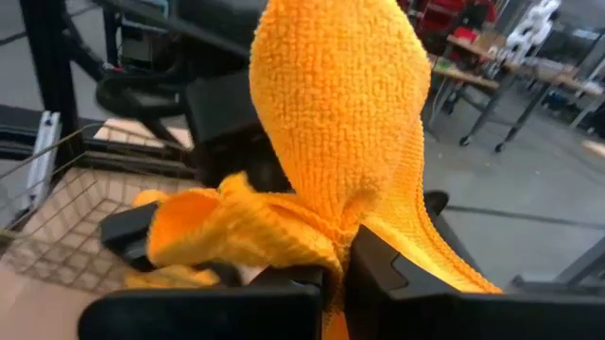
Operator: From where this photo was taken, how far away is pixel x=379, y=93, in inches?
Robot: 3.3 in
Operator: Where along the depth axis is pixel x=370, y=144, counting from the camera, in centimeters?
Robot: 8.4 cm
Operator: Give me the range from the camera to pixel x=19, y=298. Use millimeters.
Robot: 352 mm
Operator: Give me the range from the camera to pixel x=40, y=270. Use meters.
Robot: 0.382 m
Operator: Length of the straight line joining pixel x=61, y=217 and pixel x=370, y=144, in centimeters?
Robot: 53.3 cm
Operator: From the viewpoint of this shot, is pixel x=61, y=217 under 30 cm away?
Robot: No
